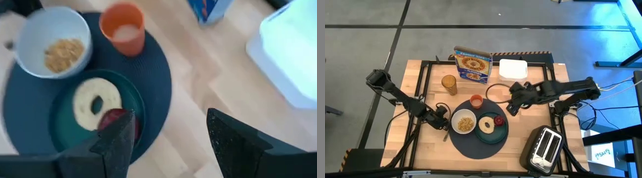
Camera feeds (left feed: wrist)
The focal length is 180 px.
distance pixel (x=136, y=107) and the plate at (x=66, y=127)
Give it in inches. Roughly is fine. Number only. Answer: 6
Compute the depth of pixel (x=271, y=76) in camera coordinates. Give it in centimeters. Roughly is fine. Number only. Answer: 37
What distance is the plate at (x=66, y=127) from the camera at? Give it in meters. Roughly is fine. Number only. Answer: 0.37
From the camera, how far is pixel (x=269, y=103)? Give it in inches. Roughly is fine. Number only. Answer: 15
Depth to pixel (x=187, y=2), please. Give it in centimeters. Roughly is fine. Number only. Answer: 44
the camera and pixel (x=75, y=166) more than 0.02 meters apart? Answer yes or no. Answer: yes
